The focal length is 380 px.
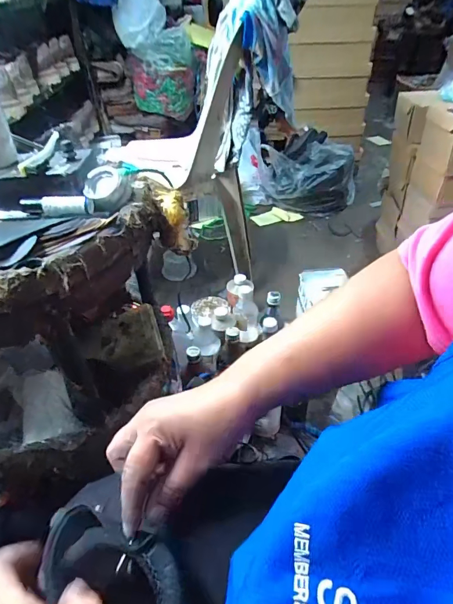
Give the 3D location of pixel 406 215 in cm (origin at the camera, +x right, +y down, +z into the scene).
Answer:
(55.4, -26.6, 118.6)

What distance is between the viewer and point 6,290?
36.1 cm

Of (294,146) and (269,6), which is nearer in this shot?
(269,6)

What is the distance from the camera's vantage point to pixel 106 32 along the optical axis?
4.763 feet

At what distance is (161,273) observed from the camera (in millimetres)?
1250

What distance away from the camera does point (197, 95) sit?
165.1cm

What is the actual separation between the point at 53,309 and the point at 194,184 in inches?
25.12

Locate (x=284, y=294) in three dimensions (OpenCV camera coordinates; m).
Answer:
(0.213, -0.029, 1.404)

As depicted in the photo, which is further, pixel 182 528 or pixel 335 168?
pixel 335 168

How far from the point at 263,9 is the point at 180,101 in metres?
0.996

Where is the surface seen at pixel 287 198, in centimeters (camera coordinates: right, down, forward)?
(25.1, -42.4, 157.5)

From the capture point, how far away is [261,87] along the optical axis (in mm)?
833

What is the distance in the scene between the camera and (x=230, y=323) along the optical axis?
3.077 ft

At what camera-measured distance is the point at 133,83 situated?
1.593 m

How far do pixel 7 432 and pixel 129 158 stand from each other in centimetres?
85.7

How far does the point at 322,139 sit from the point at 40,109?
105.7cm

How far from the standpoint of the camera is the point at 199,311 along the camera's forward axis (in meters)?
1.032

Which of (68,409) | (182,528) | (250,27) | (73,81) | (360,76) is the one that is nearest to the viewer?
(182,528)

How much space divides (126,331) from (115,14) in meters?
1.369

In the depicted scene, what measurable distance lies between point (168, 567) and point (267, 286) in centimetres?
114.6

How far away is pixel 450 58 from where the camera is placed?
1.793 meters

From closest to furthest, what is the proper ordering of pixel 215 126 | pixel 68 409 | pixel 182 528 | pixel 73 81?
pixel 182 528
pixel 68 409
pixel 215 126
pixel 73 81

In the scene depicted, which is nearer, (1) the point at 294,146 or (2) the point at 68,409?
(2) the point at 68,409
